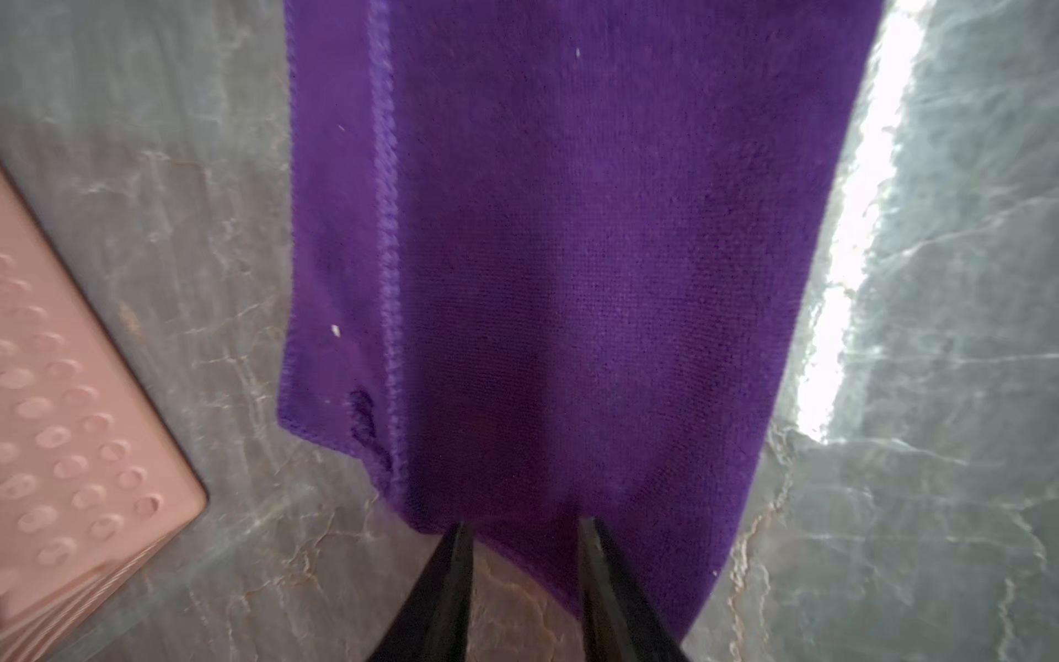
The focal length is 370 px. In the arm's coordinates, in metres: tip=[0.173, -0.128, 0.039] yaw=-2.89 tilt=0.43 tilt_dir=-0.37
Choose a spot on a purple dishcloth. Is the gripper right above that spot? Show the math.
Purple dishcloth: pixel (564, 169)
Going straight down, the gripper lands at: (546, 496)
Offset right in the image ≈ 0.003 m
Offset up in the image ≈ 0.086 m
Image right, in the arm's axes = (cos(yaw), sin(yaw)) = (cos(-2.89), sin(-2.89)) = (-0.969, -0.249)
Image up, in the arm's axes = (-sin(yaw), cos(yaw)) = (0.249, -0.969)
Move = offset right × image right + offset up × image up = 0.003 × (-0.969, -0.249) + 0.086 × (0.249, -0.969) = (0.019, -0.084) m
Target = tip + move = (0.173, -0.128) + (0.019, -0.084) = (0.192, -0.212) m
Length of the move = √(0.019² + (-0.084)²) = 0.086 m
Lined up (within 0.02 m)? 0.086 ≥ 0.02, so no
